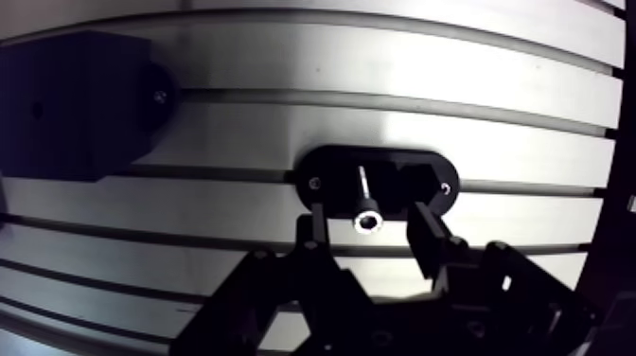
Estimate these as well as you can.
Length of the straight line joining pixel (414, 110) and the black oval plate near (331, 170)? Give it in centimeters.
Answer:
About 6.6 cm.
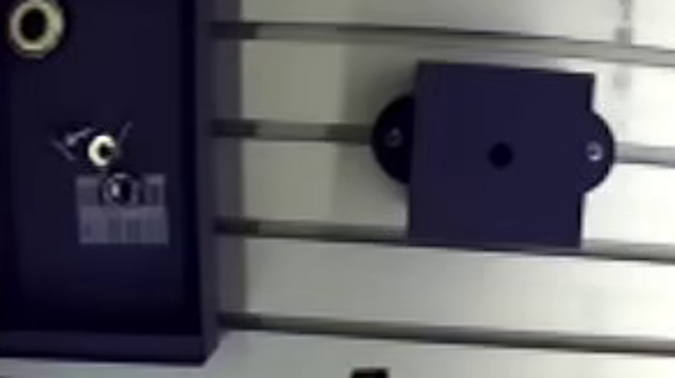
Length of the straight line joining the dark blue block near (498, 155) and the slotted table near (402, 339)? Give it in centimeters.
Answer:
About 13.1 cm.
